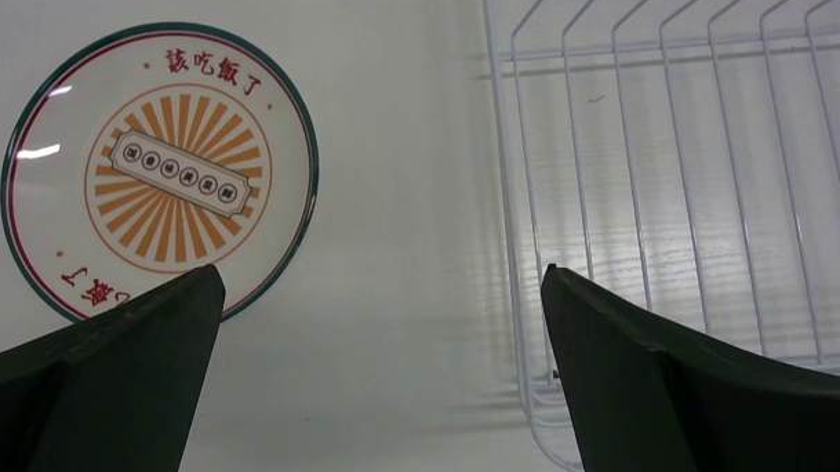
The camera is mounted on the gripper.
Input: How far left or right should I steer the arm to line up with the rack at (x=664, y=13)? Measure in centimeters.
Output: right 18.1 cm
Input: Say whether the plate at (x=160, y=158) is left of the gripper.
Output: yes
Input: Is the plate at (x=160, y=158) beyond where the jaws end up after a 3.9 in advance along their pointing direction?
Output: yes
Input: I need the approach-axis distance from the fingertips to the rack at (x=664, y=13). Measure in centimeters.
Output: around 24.6 cm
